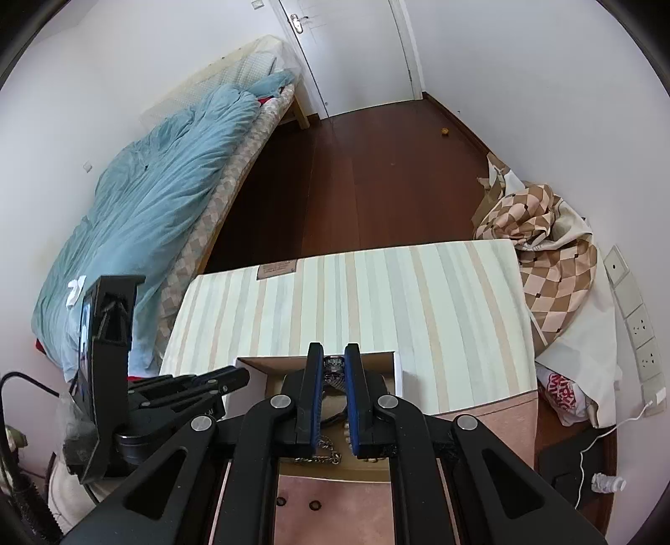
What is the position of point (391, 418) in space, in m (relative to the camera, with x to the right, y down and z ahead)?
(0.017, 0.039, 0.067)

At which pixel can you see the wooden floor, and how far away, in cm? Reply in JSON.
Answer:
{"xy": [356, 176], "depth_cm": 129.7}

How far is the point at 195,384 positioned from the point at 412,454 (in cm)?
19.7

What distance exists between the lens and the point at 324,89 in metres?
1.73

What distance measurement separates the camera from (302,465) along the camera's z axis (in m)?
0.25

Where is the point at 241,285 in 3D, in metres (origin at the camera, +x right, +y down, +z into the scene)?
(-0.160, 0.001, 0.435)

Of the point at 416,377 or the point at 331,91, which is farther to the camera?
the point at 331,91

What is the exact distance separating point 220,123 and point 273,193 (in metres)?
0.66

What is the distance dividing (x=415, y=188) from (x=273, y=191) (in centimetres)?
82.9

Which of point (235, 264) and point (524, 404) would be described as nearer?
point (524, 404)

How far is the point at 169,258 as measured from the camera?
507 millimetres

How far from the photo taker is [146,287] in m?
0.44

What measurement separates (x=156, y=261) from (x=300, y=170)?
4.117ft

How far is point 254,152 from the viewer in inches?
36.99

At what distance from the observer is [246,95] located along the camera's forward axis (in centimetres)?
108.1

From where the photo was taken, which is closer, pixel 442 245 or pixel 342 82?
pixel 442 245

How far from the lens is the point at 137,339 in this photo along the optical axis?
1.286 feet

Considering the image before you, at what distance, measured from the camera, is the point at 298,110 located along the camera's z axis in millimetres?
1786
